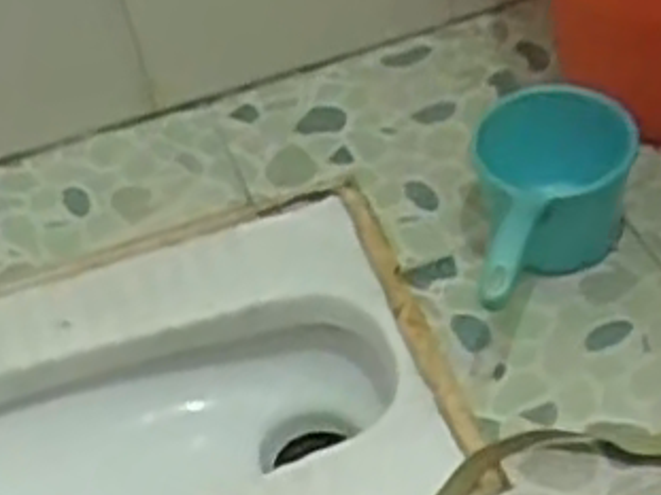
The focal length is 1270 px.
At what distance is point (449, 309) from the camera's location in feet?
3.595

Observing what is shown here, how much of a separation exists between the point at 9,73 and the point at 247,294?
1.221ft

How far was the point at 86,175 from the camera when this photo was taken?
1291 millimetres

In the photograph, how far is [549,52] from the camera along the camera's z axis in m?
1.336

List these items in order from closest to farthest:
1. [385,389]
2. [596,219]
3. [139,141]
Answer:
[596,219] < [385,389] < [139,141]

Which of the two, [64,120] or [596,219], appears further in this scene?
[64,120]

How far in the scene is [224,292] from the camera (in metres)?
1.144

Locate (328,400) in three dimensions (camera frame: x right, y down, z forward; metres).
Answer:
(-0.002, 0.145, 1.206)

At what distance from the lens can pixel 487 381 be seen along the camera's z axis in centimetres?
103.9

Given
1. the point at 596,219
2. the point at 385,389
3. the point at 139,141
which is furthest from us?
the point at 139,141

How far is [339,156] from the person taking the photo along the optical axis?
125.0cm

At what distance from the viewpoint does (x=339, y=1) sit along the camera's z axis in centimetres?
128.3

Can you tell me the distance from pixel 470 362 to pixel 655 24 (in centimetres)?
33.6

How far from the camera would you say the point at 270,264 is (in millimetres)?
1155

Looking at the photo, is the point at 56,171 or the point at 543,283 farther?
the point at 56,171

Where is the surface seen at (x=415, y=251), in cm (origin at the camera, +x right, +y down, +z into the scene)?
(7.7, 0.4, 114.2)

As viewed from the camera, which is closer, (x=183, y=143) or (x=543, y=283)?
(x=543, y=283)

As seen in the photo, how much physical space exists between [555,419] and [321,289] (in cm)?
25.4

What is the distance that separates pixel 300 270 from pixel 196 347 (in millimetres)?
121

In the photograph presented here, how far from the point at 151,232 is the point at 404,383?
303 millimetres

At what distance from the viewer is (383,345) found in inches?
45.25

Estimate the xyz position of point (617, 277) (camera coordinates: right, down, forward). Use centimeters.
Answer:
(24.9, 2.6, 109.0)

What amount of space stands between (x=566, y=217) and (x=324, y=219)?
0.772 ft
